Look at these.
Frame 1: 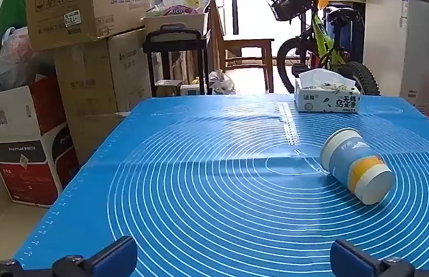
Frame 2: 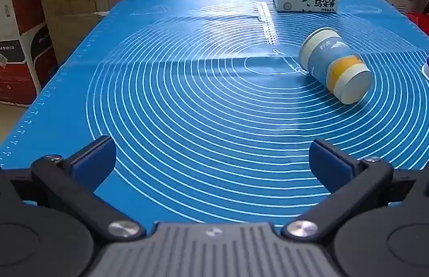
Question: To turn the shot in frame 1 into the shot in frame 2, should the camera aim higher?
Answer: no

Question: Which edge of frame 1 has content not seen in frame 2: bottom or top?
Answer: top

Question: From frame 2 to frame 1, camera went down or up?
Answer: up

